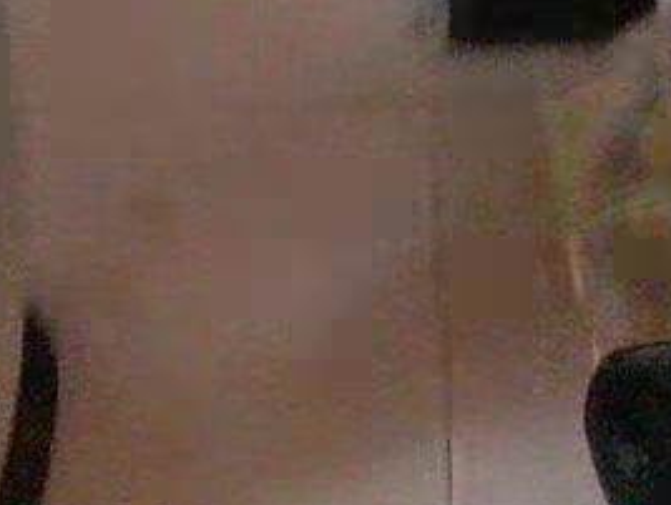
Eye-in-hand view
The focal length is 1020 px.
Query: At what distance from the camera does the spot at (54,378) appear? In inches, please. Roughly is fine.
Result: about 20 inches
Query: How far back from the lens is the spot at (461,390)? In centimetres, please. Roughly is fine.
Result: about 54 centimetres
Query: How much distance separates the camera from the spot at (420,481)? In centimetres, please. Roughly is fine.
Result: about 54 centimetres
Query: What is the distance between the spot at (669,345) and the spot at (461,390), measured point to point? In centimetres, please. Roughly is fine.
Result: about 45 centimetres
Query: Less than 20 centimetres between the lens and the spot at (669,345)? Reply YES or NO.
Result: YES
